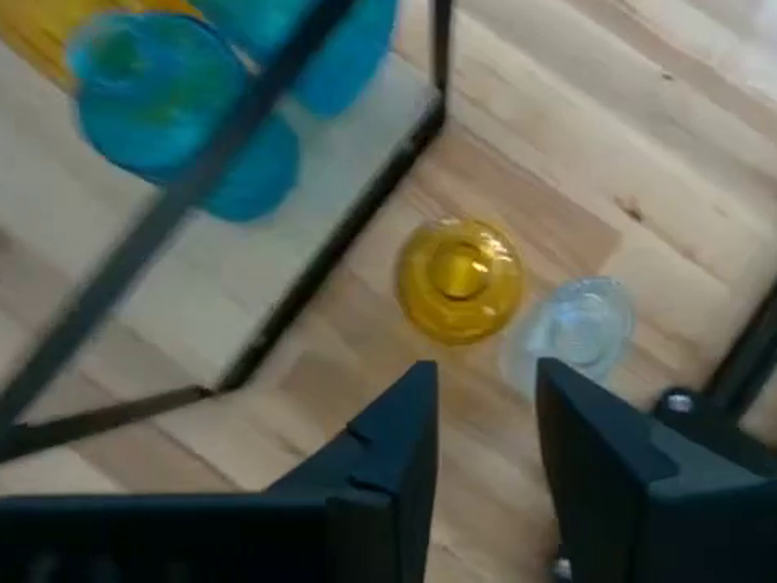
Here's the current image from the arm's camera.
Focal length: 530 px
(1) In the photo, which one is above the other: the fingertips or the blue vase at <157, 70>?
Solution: The blue vase at <157, 70>
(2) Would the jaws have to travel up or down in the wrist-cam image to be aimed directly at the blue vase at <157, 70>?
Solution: Up
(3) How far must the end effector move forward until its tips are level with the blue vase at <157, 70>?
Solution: Around 10 cm
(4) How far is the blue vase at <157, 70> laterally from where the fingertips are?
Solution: Left 11 cm
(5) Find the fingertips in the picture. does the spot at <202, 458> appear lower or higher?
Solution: Lower
